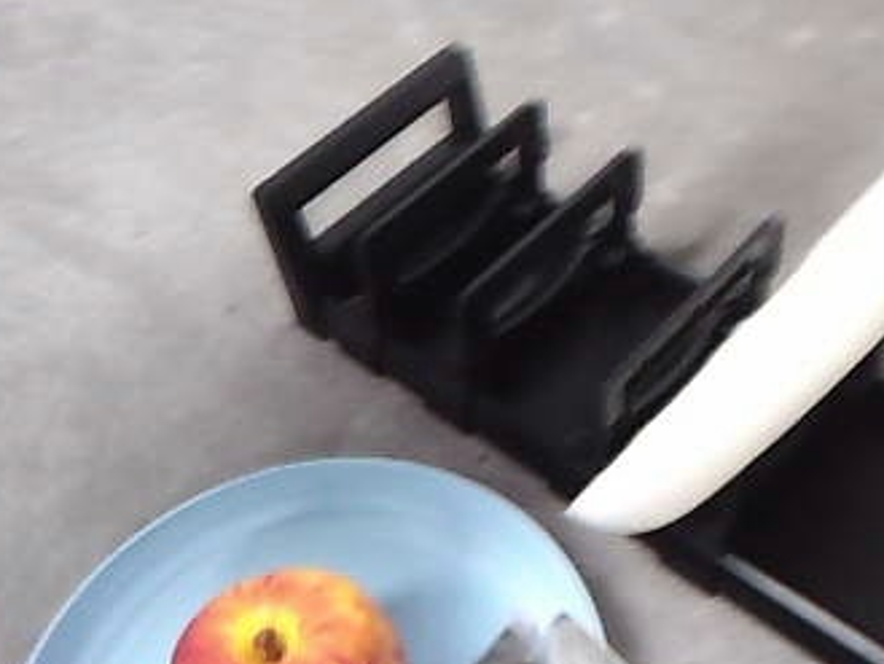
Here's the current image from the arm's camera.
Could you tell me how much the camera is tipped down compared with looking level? 48 deg
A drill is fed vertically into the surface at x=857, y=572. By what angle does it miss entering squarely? 1 deg
